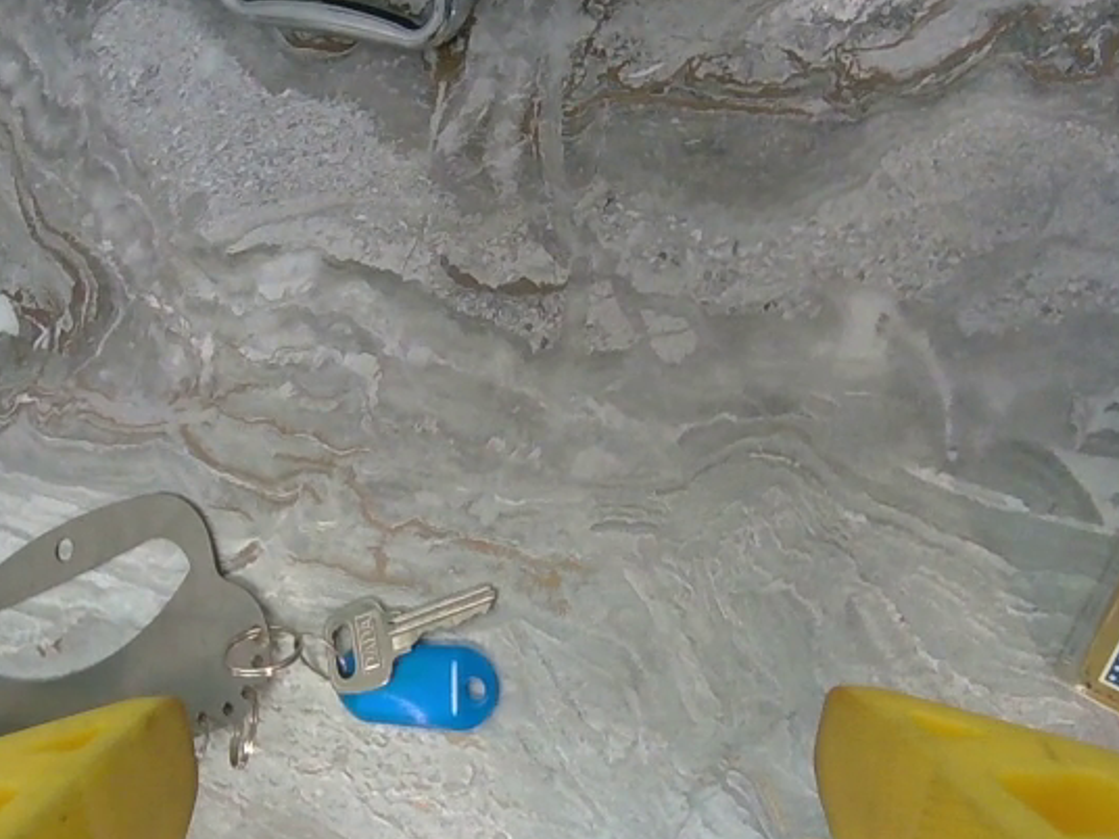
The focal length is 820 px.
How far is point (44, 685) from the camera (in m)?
0.274
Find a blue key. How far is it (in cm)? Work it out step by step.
Position in the image: (445, 683)
Edge pixels: (417, 728), (423, 640)
Span in the image = √((423 − 417)² + (728 − 640)²) = 88 px
Real span ≈ 2.3 cm
Distance from the camera = focal length × real span / span in the image = 820 × 2.3 / 88 = 21.4 cm
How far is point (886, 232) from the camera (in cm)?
19.5
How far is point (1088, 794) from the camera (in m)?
0.071
